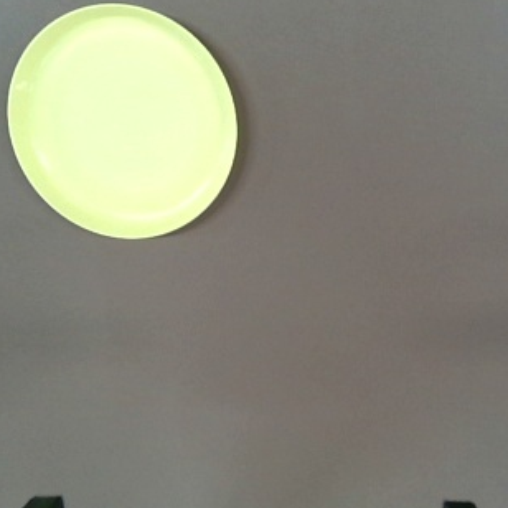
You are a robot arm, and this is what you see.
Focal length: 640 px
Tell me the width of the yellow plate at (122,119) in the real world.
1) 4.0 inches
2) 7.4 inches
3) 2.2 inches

2

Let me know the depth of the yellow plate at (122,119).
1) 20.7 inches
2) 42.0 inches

1

